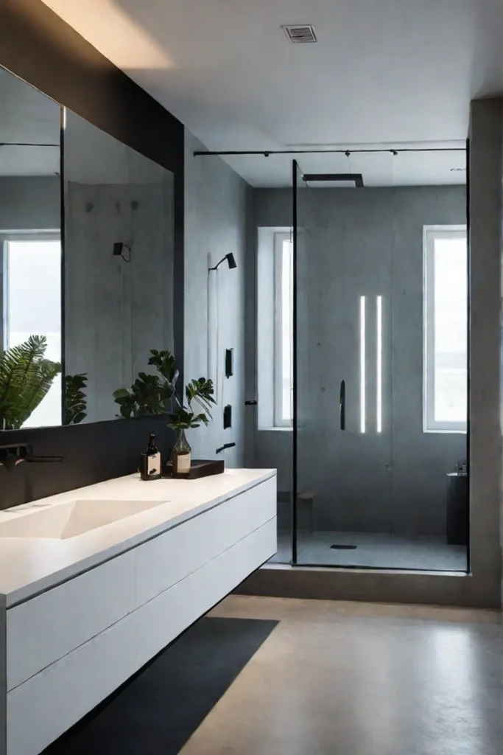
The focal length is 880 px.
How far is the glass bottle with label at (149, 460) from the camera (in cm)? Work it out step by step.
Edge pixels: (150, 434), (150, 480)
Real size ≈ 19.7 cm
Apparent size = 480 - 434 = 46 px
Depth = focal length · real size / apparent size = 880 · 19.7 / 46 = 376.9 cm
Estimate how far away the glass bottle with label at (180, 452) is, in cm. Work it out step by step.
Edge pixels: (181, 429), (181, 475)
Real size ≈ 19.7 cm
Apparent size = 475 - 429 = 46 px
Depth = focal length · real size / apparent size = 880 · 19.7 / 46 = 376.9 cm
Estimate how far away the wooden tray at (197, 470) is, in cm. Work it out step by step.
Edge pixels: (162, 469), (224, 469)
Real size ≈ 27.2 cm
Apparent size = 224 - 162 = 62 px
Depth = focal length · real size / apparent size = 880 · 27.2 / 62 = 386.1 cm
